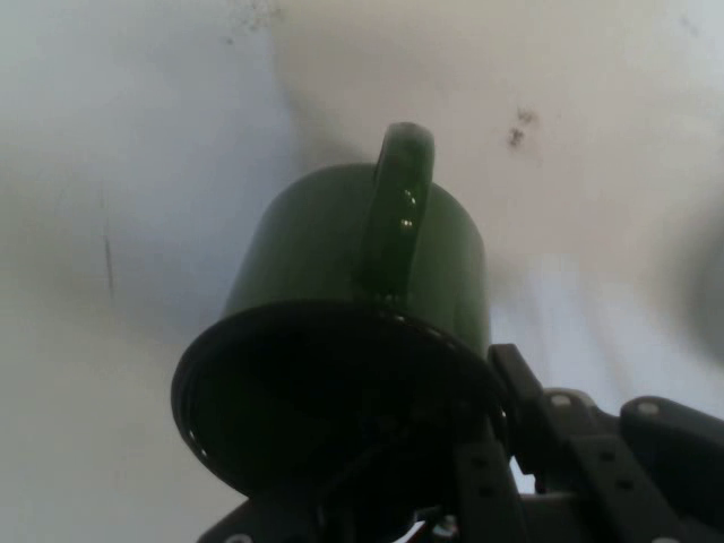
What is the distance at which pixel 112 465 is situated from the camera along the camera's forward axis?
0.36 meters

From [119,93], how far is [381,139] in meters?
0.11

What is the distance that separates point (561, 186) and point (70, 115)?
0.679ft

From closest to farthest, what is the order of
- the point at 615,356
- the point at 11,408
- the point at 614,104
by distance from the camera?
the point at 614,104, the point at 615,356, the point at 11,408

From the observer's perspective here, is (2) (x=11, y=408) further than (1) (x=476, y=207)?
Yes

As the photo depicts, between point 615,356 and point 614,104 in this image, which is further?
point 615,356

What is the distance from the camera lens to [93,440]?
0.36m

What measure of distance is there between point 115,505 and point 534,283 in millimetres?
251

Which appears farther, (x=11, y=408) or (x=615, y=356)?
(x=11, y=408)

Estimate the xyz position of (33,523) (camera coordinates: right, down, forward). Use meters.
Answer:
(-0.184, 0.141, 0.385)

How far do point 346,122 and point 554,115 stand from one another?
0.266ft

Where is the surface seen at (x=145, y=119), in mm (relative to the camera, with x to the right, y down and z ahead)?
(-92, -64, 290)

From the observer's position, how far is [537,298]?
0.29m

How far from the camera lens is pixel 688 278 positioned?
0.28 m

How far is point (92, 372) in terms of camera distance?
0.34m

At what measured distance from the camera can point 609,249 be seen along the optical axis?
27.7 cm

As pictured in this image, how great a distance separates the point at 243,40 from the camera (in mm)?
272

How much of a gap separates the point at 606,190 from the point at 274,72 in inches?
5.48

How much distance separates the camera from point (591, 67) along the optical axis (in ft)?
0.84

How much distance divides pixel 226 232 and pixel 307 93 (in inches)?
2.82

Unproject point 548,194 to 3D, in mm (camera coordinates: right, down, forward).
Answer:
(74, -31, 274)

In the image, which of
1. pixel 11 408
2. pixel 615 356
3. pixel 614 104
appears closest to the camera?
pixel 614 104

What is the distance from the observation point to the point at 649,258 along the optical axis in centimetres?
27.6
